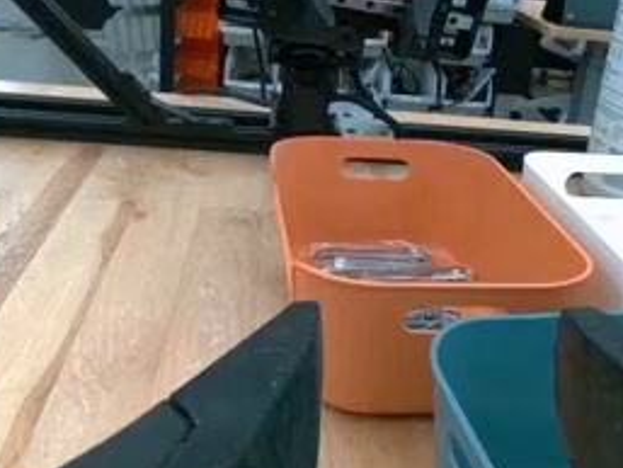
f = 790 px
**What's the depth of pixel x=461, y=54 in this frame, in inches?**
Roughly 21.4 inches.

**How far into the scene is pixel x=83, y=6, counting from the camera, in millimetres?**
3828 millimetres from the camera.

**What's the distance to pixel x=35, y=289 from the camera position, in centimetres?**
It's roughly 47.0 centimetres from the lens.

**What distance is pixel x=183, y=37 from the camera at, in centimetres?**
I'd estimate 271.6 centimetres.

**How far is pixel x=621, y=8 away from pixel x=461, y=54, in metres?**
Best guess: 0.183 metres.

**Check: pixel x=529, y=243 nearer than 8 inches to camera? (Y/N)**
N.

